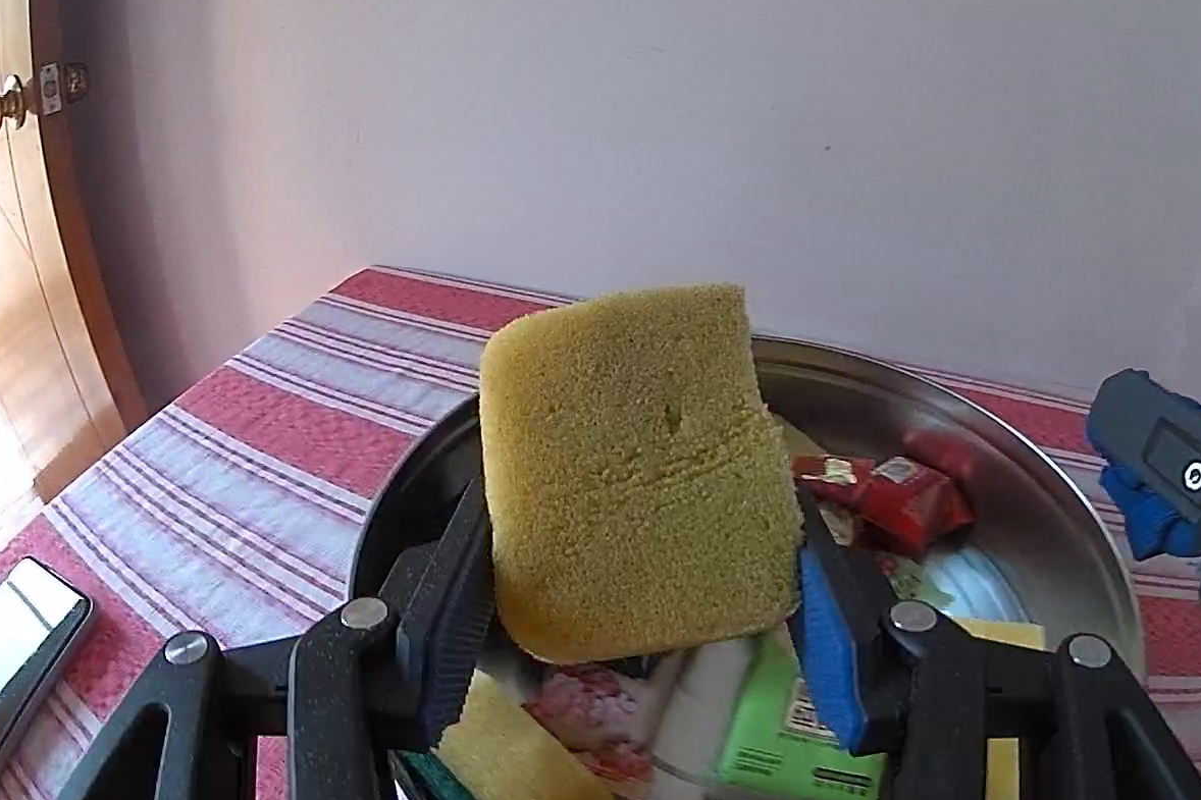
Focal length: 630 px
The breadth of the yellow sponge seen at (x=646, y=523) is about 4.9 cm.
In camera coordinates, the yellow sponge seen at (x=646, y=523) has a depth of 9.5 cm.
